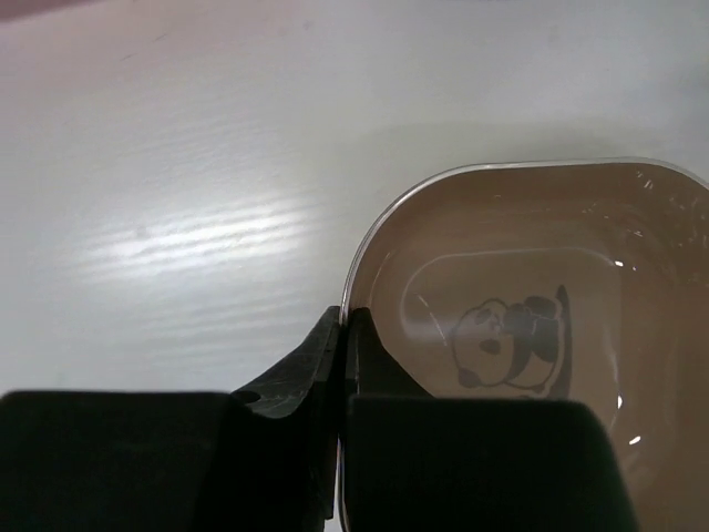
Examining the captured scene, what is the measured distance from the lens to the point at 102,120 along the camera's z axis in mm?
171

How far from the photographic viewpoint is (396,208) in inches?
6.17

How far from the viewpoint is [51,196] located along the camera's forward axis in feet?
0.571

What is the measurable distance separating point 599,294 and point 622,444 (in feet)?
0.196

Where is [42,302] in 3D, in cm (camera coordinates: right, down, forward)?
(-13.3, 1.6, 17.8)

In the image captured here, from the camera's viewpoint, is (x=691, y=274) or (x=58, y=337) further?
(x=58, y=337)

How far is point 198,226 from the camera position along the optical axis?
173mm

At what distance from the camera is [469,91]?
0.165 m

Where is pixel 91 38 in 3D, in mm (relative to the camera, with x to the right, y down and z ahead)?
(-107, -88, 168)

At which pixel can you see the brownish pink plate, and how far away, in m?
[532,321], 0.164 m

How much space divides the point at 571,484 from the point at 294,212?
0.152m

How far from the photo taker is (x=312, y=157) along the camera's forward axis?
0.169m

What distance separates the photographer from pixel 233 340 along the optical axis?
0.580 feet

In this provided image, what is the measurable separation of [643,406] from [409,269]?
0.343ft

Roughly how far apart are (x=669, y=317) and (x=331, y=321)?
0.420 feet

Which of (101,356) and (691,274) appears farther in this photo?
(101,356)

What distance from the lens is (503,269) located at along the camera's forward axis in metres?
0.163
